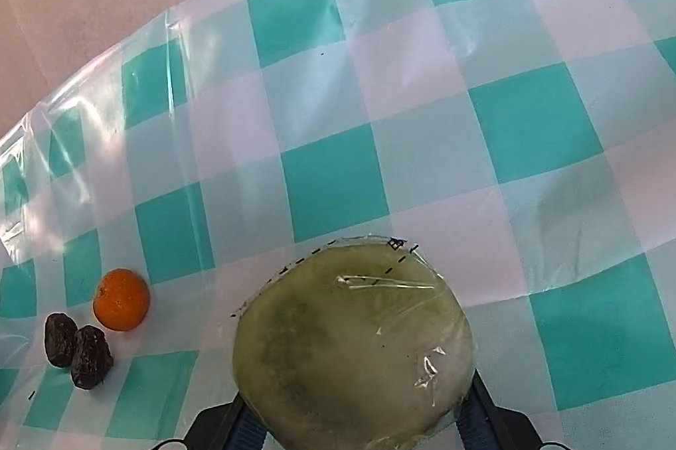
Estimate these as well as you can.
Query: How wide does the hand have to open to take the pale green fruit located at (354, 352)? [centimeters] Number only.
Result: 5.9
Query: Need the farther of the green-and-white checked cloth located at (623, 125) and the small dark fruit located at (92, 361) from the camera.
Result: small dark fruit
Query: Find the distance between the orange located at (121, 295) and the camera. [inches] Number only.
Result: 9.1
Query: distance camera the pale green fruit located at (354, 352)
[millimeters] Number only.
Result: 95
